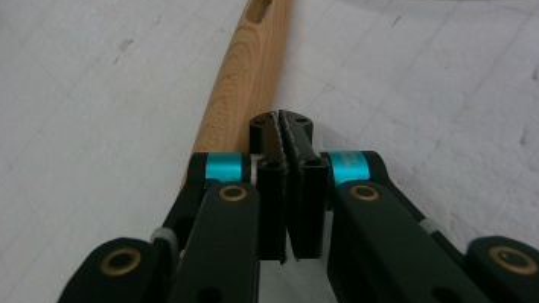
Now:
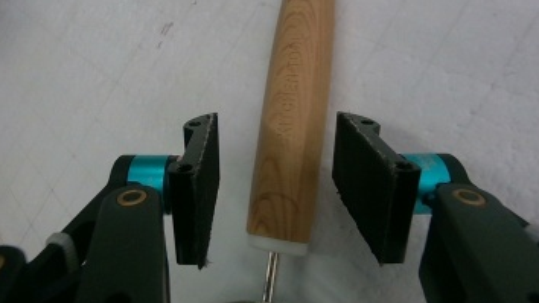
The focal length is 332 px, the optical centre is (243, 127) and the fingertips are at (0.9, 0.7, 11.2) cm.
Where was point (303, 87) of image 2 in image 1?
[233, 122]
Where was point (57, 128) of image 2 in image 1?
[0, 135]
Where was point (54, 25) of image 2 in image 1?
[21, 28]
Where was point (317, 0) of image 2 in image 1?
[264, 32]
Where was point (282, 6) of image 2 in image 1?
[233, 35]
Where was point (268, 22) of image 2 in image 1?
[223, 49]
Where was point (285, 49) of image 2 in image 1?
[223, 80]
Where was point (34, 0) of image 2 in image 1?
[8, 2]
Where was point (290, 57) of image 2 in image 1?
[225, 88]
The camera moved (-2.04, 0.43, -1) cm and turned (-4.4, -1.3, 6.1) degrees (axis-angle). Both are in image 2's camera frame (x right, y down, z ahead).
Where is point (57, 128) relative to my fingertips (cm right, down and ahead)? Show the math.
Same point in image 1: (0, 135)
Lens distortion: small
With the camera's turn undone = (0, 135) rotated by (4.4, 1.3, -6.1) degrees = (13, 135)
Parallax in x = 13 - 57 = -44 px
Pixels from centre = 13 - 243 = -230 px
Depth = (focal length × move right - pixels from centre × move ahead) / parallax = (332 × (-2.04) - (-230) × (-1)) / (-44) = (-677.28 - 230) / (-44) = -907.28 / (-44) = 20.6 cm
Right of the camera = (x - centre x) × depth / focal length = (57 - 243) × 20.6 / 332 = -11.5 cm
Down from the camera = (y - centre y) × depth / focal length = (128 - 127) × 20.6 / 332 = 0.1 cm
Offset = (right, down, depth) - fingertips = (-11.5, 0.1, 20.6) - (0.9, 0.7, 11.2) = (-12.4, -0.6, 9.4) cm
Would closing now pinch that exact spot? no
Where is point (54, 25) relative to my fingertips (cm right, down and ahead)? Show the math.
Same point in image 1: (21, 28)
Lens distortion: small
With the camera's turn undone = (21, 28) rotated by (4.4, 1.3, -6.1) degrees = (16, 26)
Parallax in x = 16 - 54 = -38 px
Pixels from centre = 16 - 243 = -227 px
Depth = (focal length × move right - pixels from centre × move ahead) / parallax = (332 × (-2.04) - (-227) × (-1)) / (-38) = (-677.28 - 227) / (-38) = -904.28 / (-38) = 23.8 cm
Right of the camera ≈ -13.7 cm
Down from the camera ≈ -7.4 cm
Offset = (right, down, depth) - fingertips = (-13.7, -7.4, 23.8) - (0.9, 0.7, 11.2) = (-14.6, -8.1, 12.6) cm
Would closing now pinch that exact spot? no
